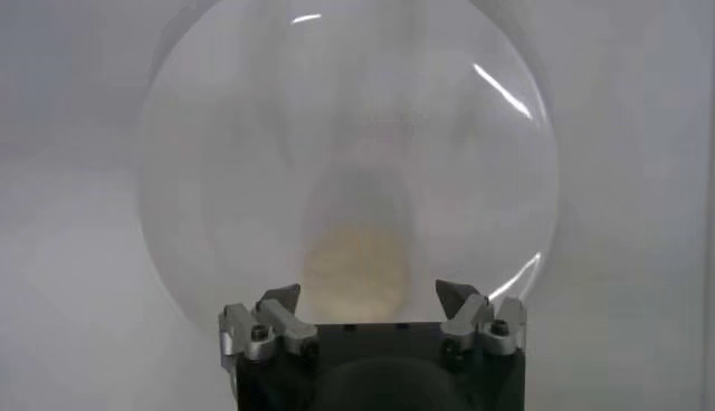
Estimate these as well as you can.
- depth of the surface at (x=84, y=330)
- 27.6 centimetres
- Compute the depth of the surface at (x=398, y=21) in camera coordinates.
- 29.0 centimetres
- Now determine: the surface at (x=617, y=388) or the surface at (x=5, y=190), which is farther from the camera?
- The surface at (x=617, y=388)
- Estimate the camera's range to the surface at (x=317, y=174).
- 29.5 centimetres
- Please tell me the depth of the surface at (x=275, y=170) as seen from the camera.
- 29.0 centimetres
- In this image, is the surface at (x=311, y=125) over 70 centimetres away from the camera?
- No
- I want to know how far the surface at (x=398, y=21) is from the surface at (x=5, y=190).
- 32.4 centimetres
